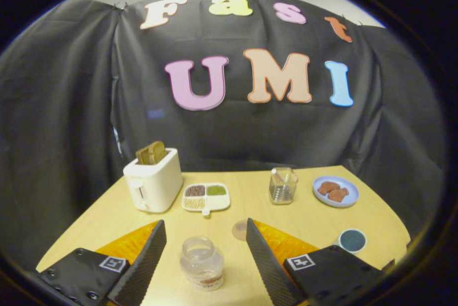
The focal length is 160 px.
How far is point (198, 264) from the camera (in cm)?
15.0
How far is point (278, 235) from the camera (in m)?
0.11
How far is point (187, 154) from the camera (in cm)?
78.5
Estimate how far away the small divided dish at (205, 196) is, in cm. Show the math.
True size: about 14.9 cm
Opposite edges: (182, 200), (229, 200)
Size in pixels = 229 - 182 = 47 px
Distance from the camera = focal length * true size / size in pixels = 160 * 14.9 / 47 = 50.7 cm
